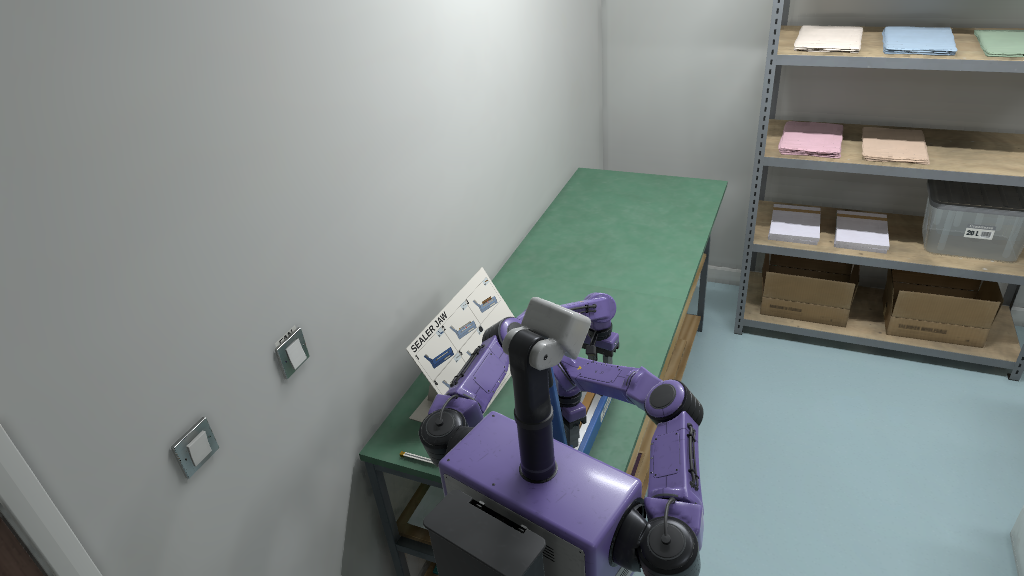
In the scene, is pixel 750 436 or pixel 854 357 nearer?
pixel 750 436

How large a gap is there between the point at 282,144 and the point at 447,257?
2.757ft

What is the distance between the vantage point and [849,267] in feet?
11.245

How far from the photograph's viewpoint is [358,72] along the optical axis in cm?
164.0

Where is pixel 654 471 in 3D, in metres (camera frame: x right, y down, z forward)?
(0.256, 0.330, 1.249)

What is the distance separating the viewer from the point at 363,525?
6.488ft

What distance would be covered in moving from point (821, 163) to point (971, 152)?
583mm

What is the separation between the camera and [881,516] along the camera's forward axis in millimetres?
2521

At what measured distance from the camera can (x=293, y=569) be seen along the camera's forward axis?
66.89 inches

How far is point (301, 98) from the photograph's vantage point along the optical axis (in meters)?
1.472

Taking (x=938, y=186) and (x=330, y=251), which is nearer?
(x=330, y=251)

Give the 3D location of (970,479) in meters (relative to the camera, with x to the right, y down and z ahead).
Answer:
(1.731, 0.723, 2.623)

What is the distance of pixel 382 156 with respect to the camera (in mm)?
1786

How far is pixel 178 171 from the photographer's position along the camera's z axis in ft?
3.973

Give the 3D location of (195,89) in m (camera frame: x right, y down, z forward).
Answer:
(-0.555, -0.348, 1.218)

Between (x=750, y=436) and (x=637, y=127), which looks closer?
(x=750, y=436)

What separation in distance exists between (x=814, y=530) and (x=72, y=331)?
2.405 m

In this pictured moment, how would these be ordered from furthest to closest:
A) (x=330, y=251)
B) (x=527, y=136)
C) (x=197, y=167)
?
(x=527, y=136), (x=330, y=251), (x=197, y=167)

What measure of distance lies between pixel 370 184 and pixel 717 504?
1788 millimetres

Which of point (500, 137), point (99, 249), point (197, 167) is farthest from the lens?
point (500, 137)

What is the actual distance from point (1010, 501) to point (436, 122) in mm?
2445

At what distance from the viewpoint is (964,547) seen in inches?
94.17

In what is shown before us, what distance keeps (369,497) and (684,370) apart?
1.667 meters
